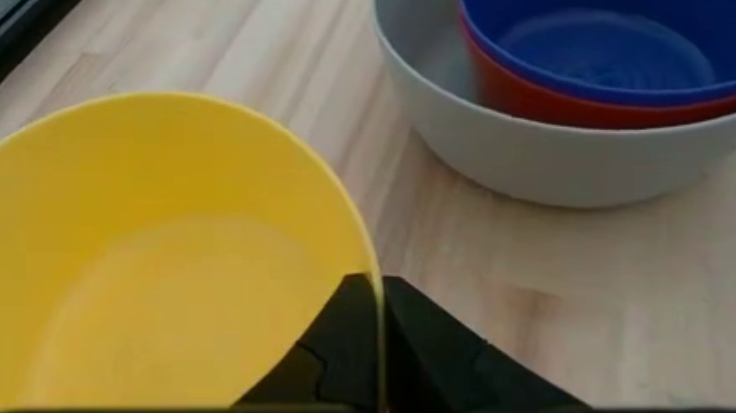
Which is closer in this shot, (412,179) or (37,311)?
(37,311)

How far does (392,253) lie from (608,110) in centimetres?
8.9

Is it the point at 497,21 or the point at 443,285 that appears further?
the point at 497,21

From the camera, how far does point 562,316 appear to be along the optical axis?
0.625ft

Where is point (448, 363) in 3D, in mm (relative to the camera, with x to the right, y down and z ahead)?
(10, 20, 71)

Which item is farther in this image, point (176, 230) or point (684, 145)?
point (684, 145)

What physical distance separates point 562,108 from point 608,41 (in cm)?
9.0

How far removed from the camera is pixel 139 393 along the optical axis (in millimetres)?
129

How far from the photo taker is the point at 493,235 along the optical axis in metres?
0.213

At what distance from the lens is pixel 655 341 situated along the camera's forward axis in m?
0.182

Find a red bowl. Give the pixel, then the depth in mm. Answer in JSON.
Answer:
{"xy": [576, 101], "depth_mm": 179}

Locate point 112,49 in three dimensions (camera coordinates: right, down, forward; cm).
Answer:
(-15.1, -9.3, 31.1)

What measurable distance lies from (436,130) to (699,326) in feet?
0.355

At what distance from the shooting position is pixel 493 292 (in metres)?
0.198

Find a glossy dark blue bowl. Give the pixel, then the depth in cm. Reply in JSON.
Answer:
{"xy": [640, 0], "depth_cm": 24.8}

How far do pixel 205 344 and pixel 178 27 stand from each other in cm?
24.8

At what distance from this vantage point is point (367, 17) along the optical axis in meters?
0.310

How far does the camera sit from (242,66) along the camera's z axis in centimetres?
29.1

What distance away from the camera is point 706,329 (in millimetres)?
183
